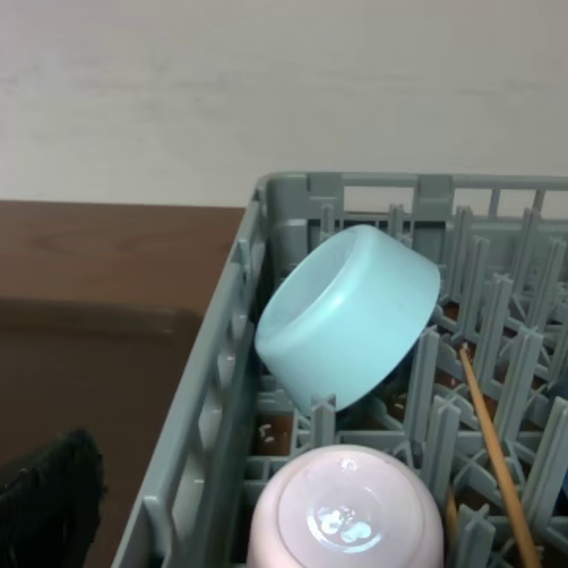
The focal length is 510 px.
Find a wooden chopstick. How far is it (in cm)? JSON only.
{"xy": [511, 504], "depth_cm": 25.1}
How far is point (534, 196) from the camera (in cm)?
48.9
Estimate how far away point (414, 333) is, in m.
0.255
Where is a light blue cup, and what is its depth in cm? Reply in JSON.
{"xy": [351, 305], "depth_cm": 25.1}
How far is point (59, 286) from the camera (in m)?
0.461
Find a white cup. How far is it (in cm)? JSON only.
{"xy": [347, 513], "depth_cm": 15.0}
